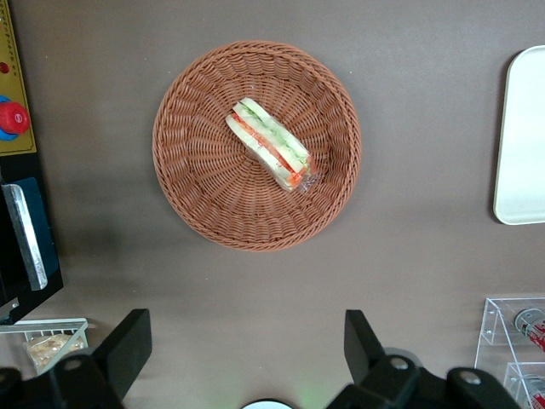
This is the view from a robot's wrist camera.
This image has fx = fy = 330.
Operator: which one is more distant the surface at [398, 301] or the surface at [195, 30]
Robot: surface at [398, 301]
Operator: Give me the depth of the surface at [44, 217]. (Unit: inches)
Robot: 20.1
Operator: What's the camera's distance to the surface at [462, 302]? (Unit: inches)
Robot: 23.2
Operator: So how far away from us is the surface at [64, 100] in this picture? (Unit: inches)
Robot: 19.7
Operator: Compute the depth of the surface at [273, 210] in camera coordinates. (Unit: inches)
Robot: 20.9
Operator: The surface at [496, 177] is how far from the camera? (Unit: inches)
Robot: 20.4
